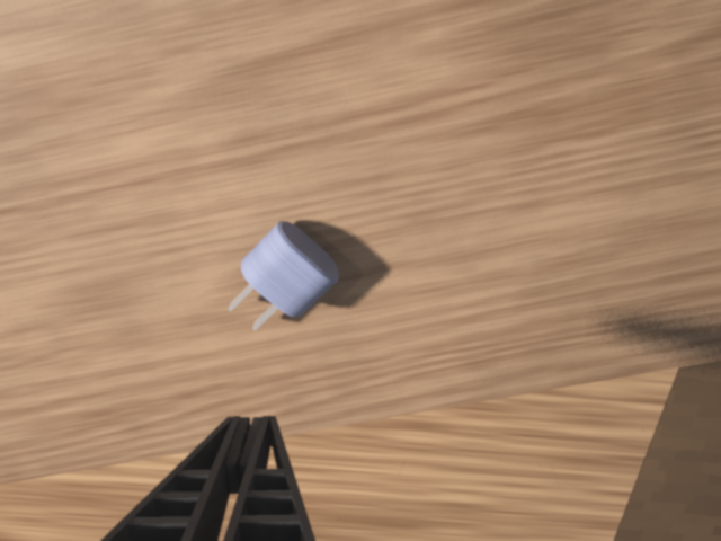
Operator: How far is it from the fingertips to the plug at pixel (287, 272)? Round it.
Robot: 9 cm
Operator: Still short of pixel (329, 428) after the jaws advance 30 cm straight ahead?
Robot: no
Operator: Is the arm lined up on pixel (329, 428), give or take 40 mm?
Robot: no
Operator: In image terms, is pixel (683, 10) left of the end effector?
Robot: no
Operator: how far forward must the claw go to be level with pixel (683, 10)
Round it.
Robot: 10 cm
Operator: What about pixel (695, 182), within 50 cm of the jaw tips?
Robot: yes
